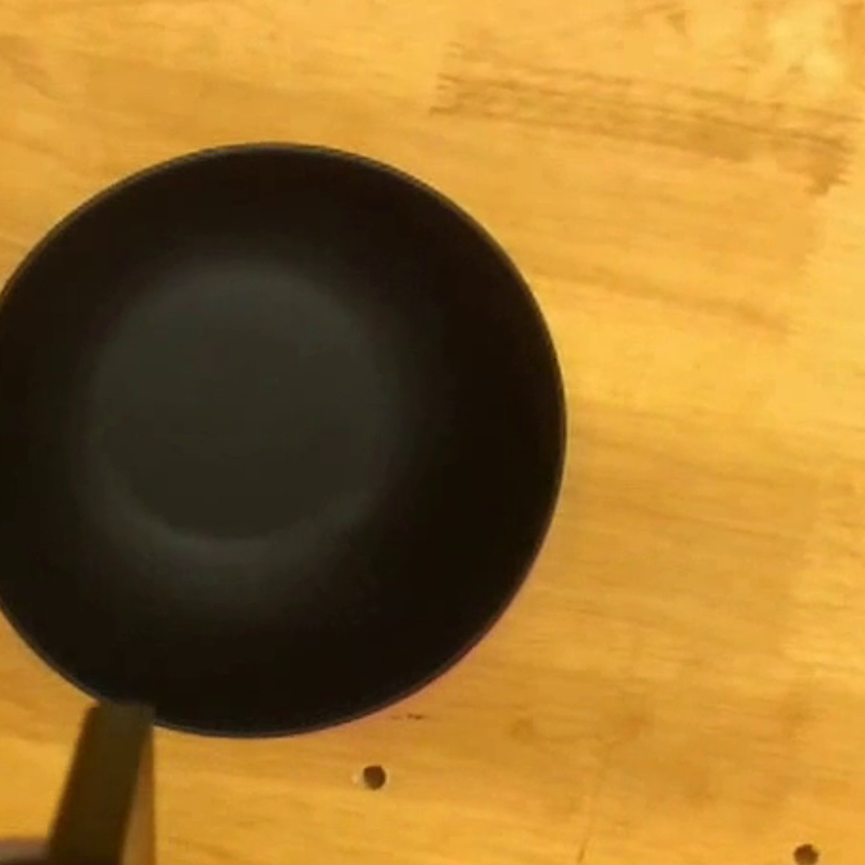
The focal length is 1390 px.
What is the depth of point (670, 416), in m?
0.47
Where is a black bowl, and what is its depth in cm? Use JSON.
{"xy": [260, 429], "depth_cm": 46.3}
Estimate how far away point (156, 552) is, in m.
0.47
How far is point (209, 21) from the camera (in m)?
0.44
